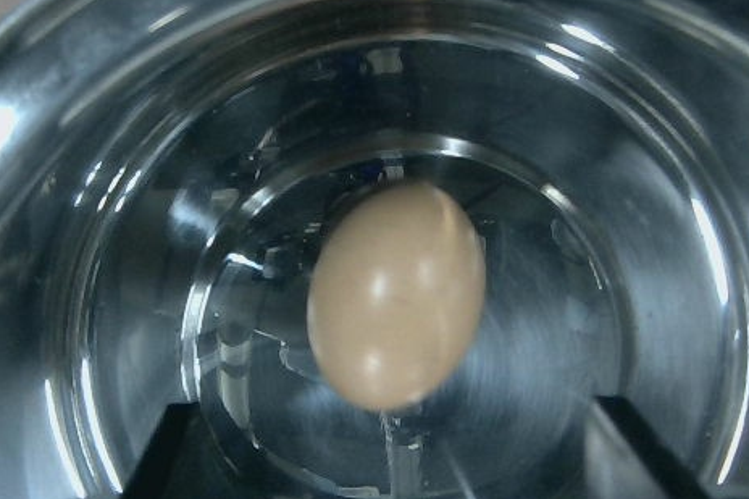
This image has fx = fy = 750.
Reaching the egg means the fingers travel 0.4 cm right, 2.4 cm up and 3.8 cm forward.
